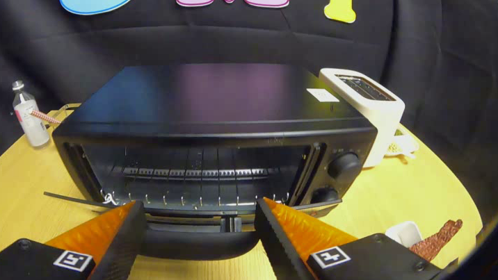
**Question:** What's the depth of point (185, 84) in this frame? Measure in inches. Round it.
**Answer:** Maybe 10in.

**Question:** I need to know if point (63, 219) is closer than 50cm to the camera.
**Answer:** Yes

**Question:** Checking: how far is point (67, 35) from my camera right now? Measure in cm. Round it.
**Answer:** It's roughly 43cm from the lens.

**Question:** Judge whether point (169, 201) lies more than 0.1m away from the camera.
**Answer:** Yes

